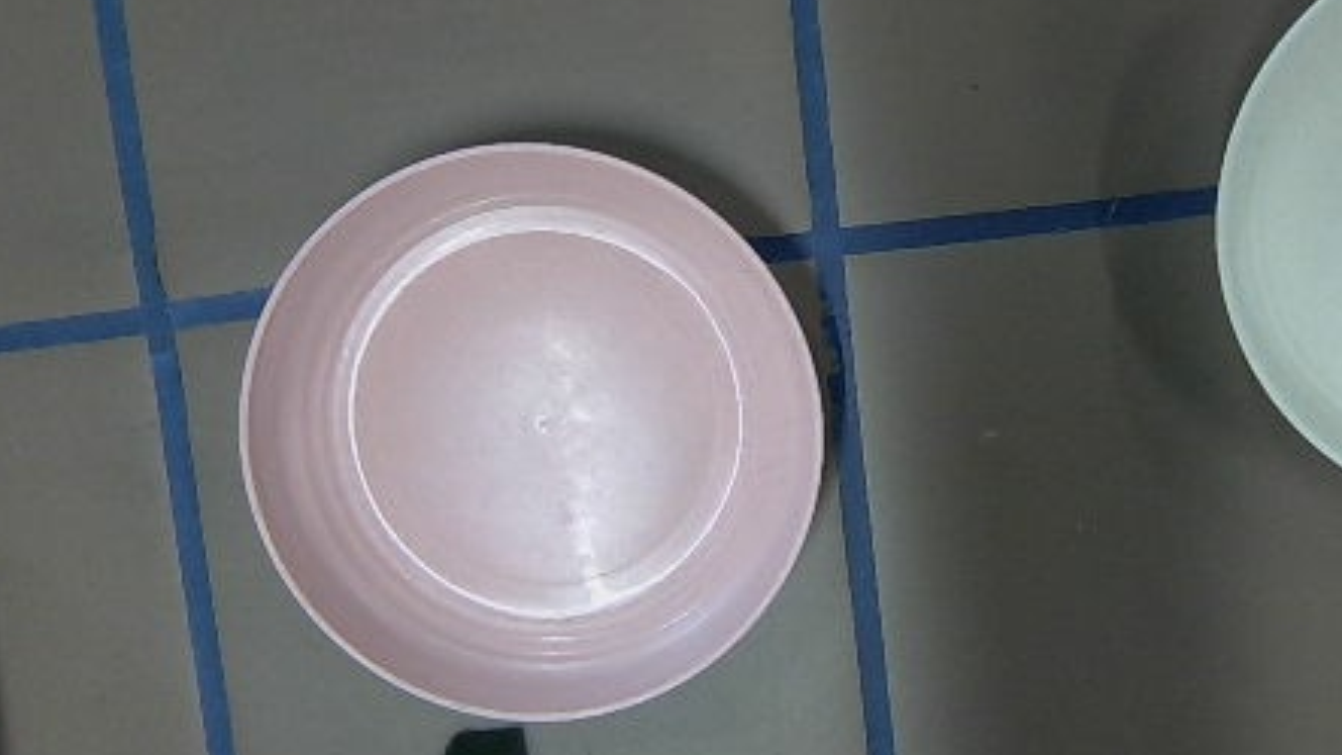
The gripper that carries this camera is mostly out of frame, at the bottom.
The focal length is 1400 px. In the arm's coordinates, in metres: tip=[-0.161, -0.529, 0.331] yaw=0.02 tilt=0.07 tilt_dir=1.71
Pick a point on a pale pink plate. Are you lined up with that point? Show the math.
Pale pink plate: pixel (534, 429)
Going straight down, the gripper lands at: (893, 368)
Error right in the image ≈ -0.129 m
Error up in the image ≈ -0.018 m
Image right, in the arm's axes = (cos(yaw), sin(yaw)) = (cos(0.02), sin(0.02)) = (1.000, 0.020)
Image up, in the arm's axes = (-sin(yaw), cos(yaw)) = (-0.020, 1.000)
Move = error right × image right + error up × image up = -0.129 × (1.000, 0.020) + (-0.018) × (-0.020, 1.000) = (-0.129, -0.021) m
New position = tip + move = (-0.161, -0.529) + (-0.129, -0.021) = (-0.290, -0.550) m
Distance to move = √((-0.129)² + (-0.021)²) = 0.131 m
Lined up (within 0.02 m)? 0.131 ≥ 0.02, so no
